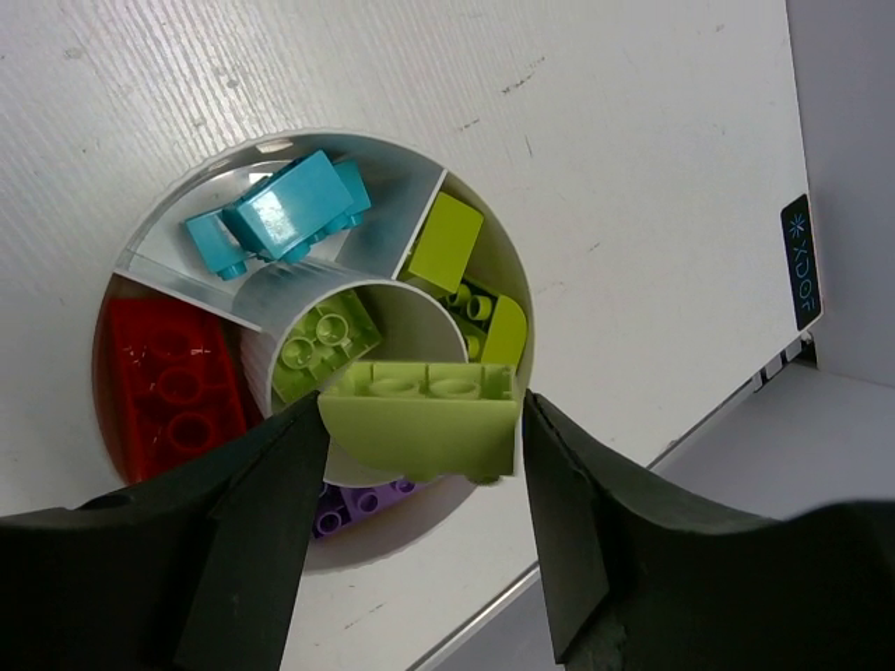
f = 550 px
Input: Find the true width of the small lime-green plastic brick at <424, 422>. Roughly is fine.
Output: 0.03m
